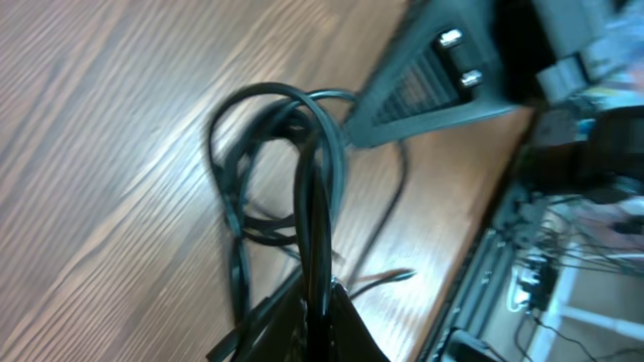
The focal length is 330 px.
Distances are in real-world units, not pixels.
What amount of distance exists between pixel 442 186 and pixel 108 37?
1.317 feet

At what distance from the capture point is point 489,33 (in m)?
0.139

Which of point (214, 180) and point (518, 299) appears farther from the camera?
point (518, 299)

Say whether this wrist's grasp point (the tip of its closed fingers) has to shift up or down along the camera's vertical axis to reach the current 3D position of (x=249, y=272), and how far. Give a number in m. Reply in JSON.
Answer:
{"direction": "down", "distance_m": 0.060}

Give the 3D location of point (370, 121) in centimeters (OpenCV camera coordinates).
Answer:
(2.4, -3.0, 16.5)

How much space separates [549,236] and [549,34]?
5.442ft

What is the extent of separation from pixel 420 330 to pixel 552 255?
141.6 centimetres

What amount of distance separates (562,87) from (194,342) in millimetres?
349

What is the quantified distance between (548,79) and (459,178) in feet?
0.995

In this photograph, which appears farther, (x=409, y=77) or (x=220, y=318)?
(x=220, y=318)

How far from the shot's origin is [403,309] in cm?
38.1

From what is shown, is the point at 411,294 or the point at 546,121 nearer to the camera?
the point at 411,294

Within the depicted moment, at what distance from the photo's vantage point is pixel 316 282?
0.272 feet

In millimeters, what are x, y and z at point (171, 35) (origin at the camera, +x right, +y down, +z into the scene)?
(-157, -152, 337)

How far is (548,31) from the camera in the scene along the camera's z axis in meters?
0.122

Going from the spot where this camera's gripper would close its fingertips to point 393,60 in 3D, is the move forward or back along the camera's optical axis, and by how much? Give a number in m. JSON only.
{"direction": "forward", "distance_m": 0.056}

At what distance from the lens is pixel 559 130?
44.8 cm

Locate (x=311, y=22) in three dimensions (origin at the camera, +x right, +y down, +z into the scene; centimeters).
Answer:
(-1.4, -18.6, 38.1)

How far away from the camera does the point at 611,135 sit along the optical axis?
314mm

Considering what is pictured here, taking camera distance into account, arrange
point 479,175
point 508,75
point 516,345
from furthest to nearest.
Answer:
point 516,345
point 479,175
point 508,75

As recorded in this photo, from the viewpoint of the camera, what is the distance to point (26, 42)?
0.989 feet

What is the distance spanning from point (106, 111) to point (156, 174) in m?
0.077

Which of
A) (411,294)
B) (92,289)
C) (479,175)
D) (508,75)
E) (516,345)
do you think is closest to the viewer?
(508,75)

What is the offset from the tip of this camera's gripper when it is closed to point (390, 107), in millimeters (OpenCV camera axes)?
(35, -71, 67)

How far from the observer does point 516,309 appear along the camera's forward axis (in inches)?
55.22

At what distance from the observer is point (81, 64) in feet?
1.023

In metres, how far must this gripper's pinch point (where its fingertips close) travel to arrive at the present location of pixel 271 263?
0.260
